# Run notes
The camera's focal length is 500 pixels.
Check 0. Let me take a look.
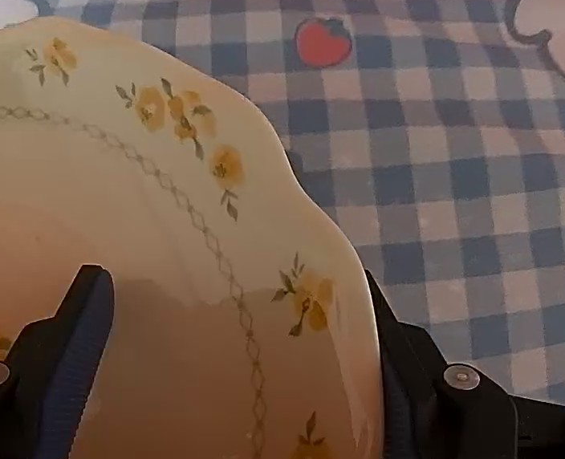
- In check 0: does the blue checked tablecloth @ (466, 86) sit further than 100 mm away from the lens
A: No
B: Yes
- B
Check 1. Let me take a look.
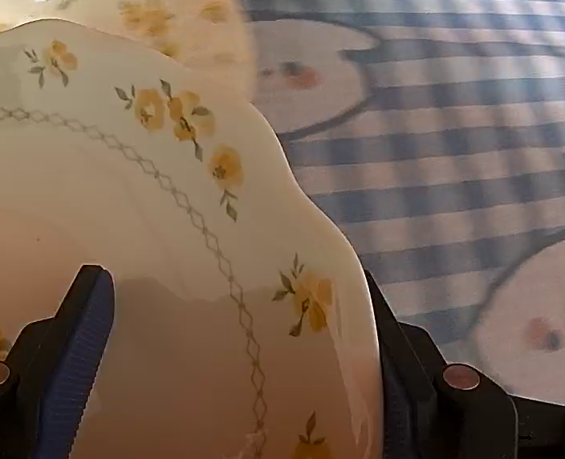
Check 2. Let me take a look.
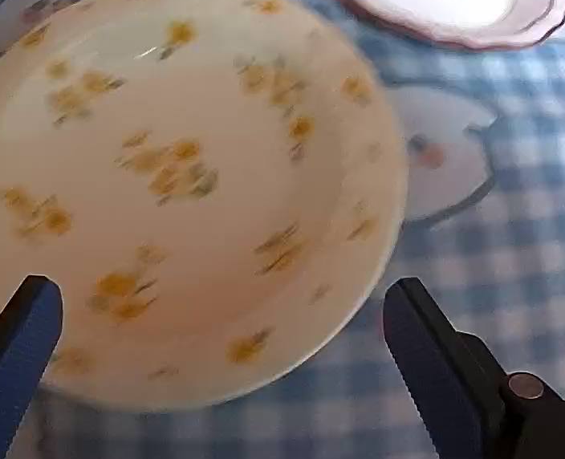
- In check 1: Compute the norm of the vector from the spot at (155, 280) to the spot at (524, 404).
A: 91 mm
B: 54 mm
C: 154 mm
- A
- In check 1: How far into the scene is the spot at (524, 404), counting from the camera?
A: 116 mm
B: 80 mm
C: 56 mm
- B
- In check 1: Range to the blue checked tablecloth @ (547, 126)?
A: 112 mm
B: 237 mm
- B
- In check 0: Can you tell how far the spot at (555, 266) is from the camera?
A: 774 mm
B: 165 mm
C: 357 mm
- B
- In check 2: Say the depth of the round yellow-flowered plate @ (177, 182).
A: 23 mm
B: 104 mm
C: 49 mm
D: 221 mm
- D
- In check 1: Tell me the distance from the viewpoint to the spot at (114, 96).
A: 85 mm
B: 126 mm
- B
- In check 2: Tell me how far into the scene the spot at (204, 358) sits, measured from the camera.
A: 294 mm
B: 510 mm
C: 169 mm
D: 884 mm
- C
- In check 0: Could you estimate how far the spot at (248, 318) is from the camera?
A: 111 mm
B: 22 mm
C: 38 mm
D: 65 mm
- A
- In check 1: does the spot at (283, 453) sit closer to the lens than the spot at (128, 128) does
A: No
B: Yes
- B
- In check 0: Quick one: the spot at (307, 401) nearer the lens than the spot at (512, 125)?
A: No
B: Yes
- B
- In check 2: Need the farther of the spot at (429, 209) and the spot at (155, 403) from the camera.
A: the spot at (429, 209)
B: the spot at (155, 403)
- A
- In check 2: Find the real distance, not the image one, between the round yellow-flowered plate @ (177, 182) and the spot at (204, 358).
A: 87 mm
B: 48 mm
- A
